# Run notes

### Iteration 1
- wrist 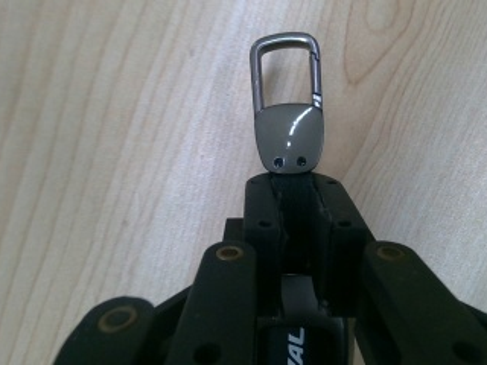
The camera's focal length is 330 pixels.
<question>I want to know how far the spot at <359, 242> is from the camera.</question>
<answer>7.0 cm.</answer>

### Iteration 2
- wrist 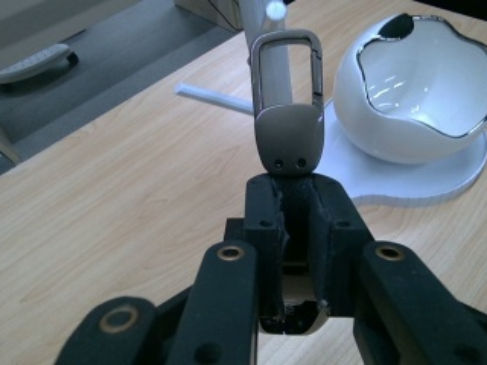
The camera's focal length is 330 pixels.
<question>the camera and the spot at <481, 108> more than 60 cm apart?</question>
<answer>No.</answer>
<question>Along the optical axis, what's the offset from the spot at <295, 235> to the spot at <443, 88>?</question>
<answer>20.6 cm.</answer>
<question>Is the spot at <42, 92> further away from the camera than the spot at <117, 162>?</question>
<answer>Yes.</answer>
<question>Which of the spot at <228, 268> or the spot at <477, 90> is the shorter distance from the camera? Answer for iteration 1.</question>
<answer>The spot at <228, 268>.</answer>
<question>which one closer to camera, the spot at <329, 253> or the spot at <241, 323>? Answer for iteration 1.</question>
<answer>The spot at <241, 323>.</answer>

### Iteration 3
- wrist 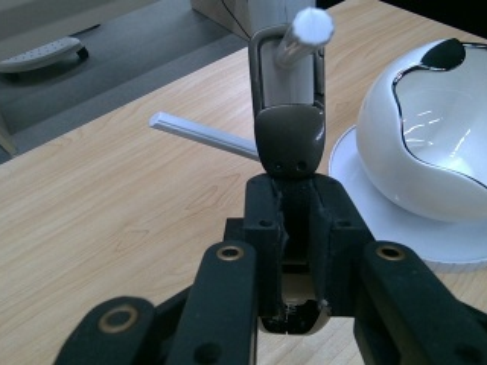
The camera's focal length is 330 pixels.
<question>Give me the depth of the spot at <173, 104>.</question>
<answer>40.8 cm.</answer>
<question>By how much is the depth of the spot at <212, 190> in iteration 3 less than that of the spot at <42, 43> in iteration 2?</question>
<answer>92.7 cm.</answer>
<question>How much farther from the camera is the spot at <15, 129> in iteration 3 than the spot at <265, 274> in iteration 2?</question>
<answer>134.1 cm.</answer>
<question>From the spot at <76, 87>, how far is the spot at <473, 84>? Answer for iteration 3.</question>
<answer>166.8 cm.</answer>
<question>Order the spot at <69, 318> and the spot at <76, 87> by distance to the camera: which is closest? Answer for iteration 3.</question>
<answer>The spot at <69, 318>.</answer>
